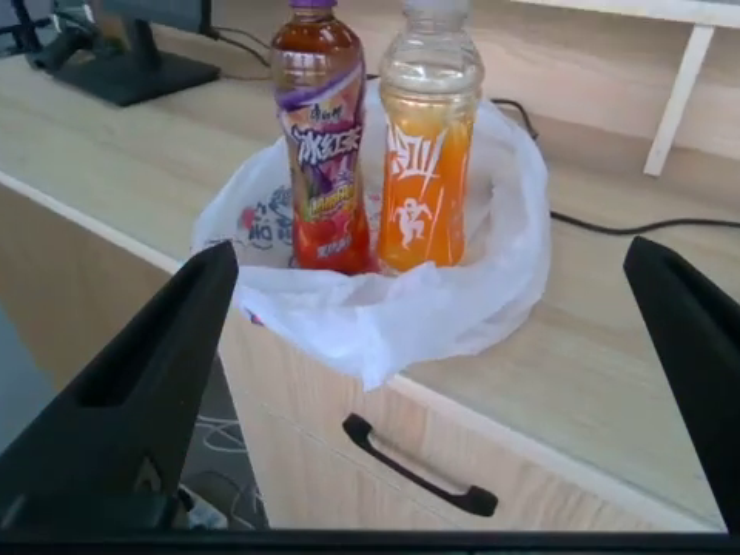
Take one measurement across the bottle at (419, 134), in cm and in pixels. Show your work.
True size ≈ 5.3 cm
Opposite edges: (388, 134), (471, 136)
Size in the image = √((471 - 388)² + (136 - 134)²) = 83 px
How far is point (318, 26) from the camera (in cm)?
30.1
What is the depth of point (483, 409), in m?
0.320
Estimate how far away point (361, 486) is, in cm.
47.2
